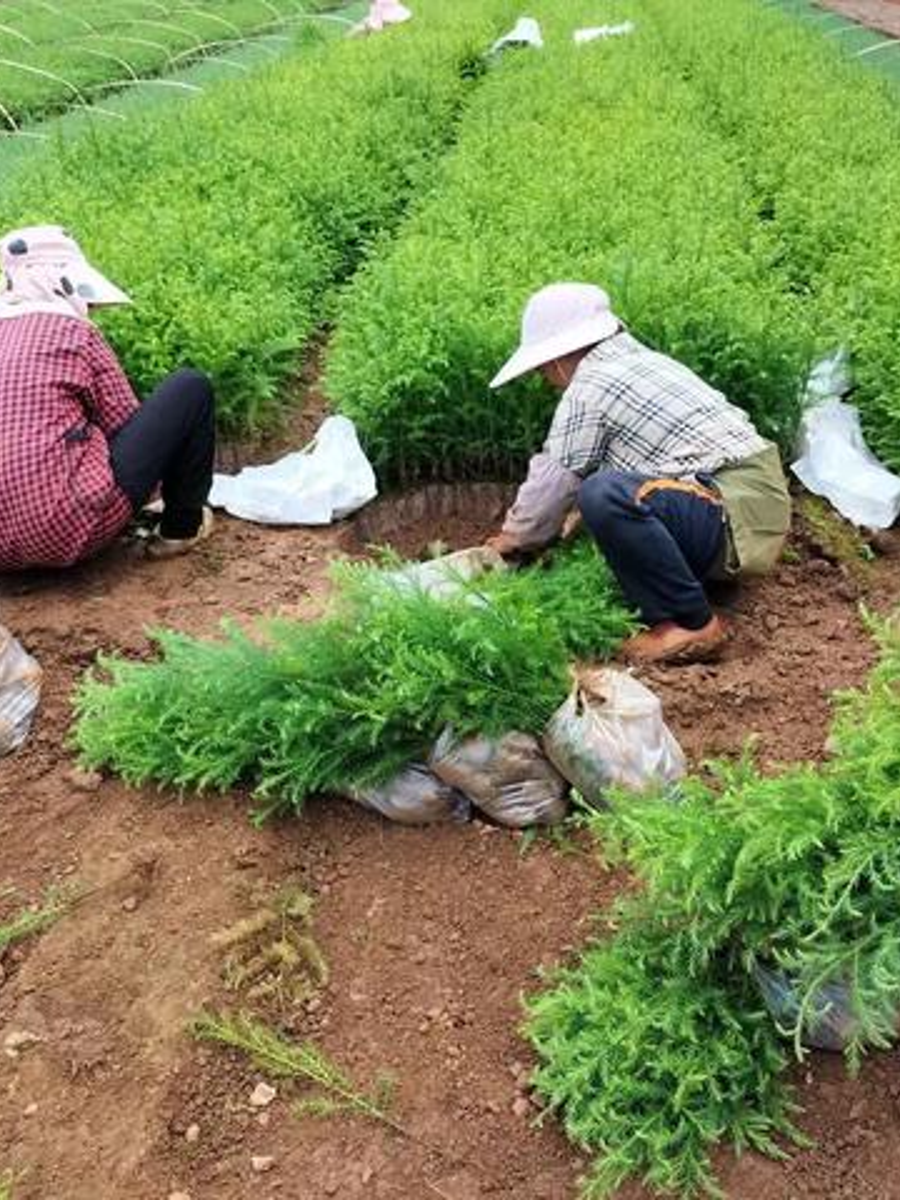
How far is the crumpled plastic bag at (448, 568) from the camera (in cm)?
369.5
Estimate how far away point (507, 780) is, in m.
3.074
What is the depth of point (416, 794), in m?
3.148
